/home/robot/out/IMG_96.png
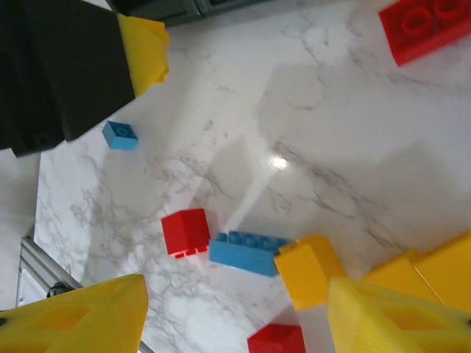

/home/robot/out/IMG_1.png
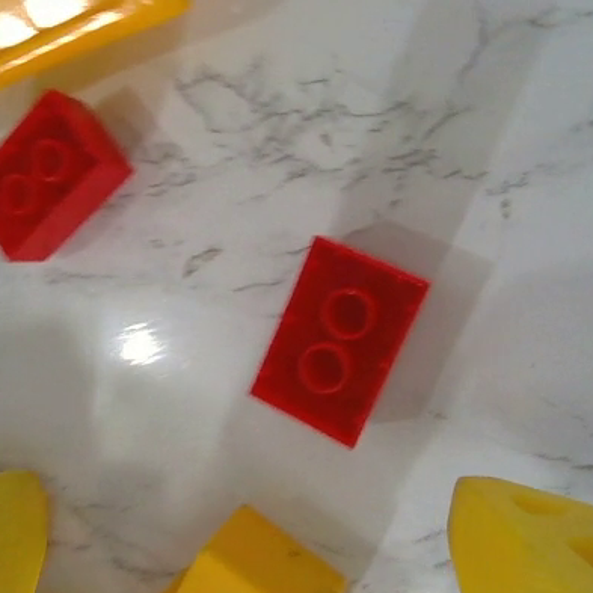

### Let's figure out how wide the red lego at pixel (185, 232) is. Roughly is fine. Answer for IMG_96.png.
4 cm

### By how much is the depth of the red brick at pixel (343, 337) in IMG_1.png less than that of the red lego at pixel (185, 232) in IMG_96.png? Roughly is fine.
11 cm

